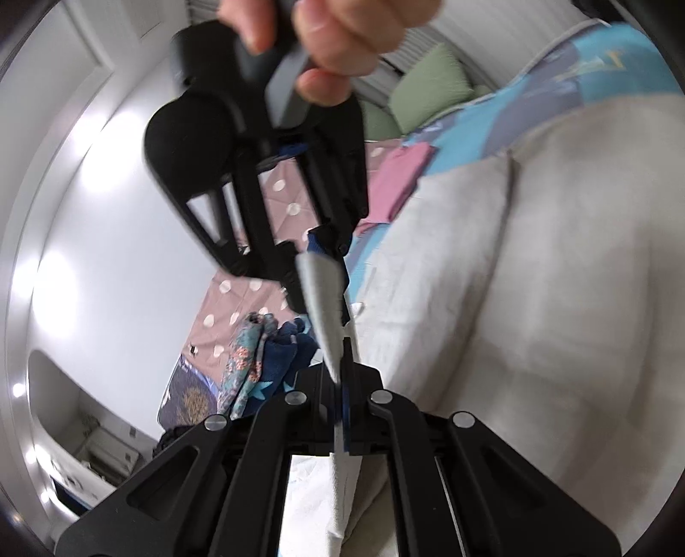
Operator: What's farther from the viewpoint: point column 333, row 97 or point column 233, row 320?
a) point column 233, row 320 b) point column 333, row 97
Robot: a
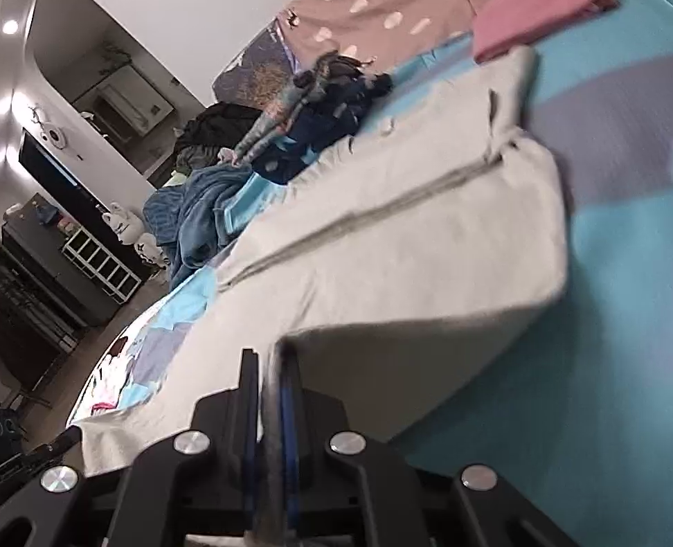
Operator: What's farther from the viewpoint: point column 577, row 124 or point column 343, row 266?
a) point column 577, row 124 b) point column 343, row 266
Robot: b
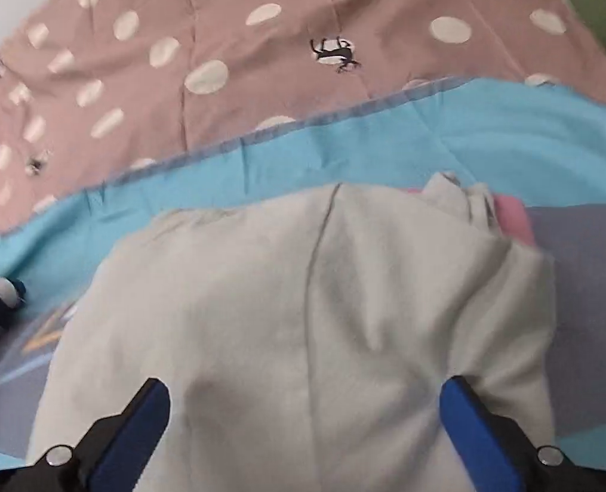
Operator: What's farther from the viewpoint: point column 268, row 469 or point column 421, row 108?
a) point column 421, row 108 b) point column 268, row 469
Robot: a
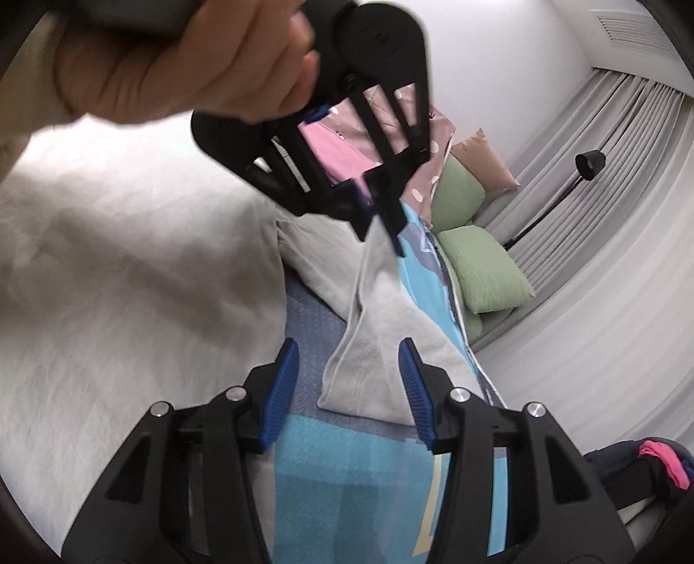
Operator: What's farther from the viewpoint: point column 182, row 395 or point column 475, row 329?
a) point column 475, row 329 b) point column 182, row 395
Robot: a
